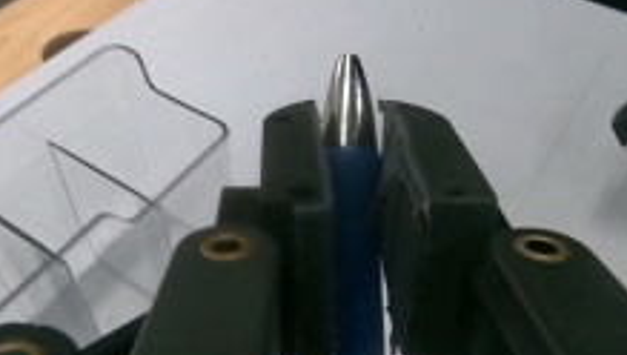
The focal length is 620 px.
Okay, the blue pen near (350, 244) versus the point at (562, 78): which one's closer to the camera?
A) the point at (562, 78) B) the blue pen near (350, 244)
B
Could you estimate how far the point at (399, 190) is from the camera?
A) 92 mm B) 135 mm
A
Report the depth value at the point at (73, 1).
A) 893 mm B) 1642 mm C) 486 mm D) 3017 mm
C
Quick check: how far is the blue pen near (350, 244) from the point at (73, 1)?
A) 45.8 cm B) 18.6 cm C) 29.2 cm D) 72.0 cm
A
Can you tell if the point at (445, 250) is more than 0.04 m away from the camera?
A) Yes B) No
A
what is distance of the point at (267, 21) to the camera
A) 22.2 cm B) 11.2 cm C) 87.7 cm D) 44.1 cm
D
